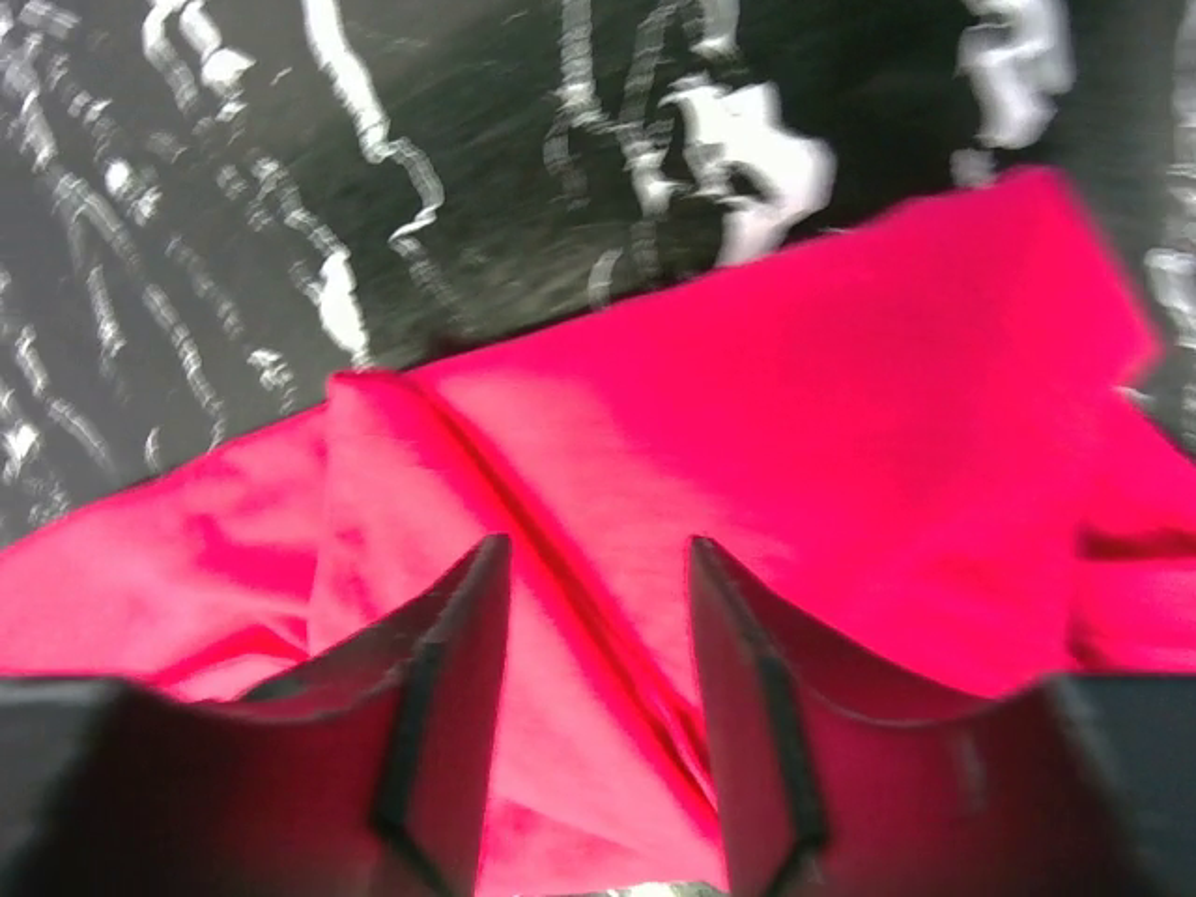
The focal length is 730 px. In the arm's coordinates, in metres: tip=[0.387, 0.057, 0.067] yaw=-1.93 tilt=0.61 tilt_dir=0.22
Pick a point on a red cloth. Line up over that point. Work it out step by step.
Red cloth: pixel (882, 410)
Where the gripper would land: (655, 479)
Offset right in the picture ≈ 0.051 m
Offset up in the picture ≈ 0.023 m
Picture right, in the arm's axes = (cos(yaw), sin(yaw)) = (cos(-1.93), sin(-1.93)) = (-0.352, -0.936)
Picture up, in the arm's axes = (-sin(yaw), cos(yaw)) = (0.936, -0.352)
Move = offset right × picture right + offset up × picture up = 0.051 × (-0.352, -0.936) + 0.023 × (0.936, -0.352) = (0.004, -0.056) m
New position = tip + move = (0.387, 0.057) + (0.004, -0.056) = (0.391, 0.001) m
Distance to move = √(0.004² + (-0.056)²) = 0.056 m
Lined up already (within 0.02 m)? 0.056 ≥ 0.02, so no
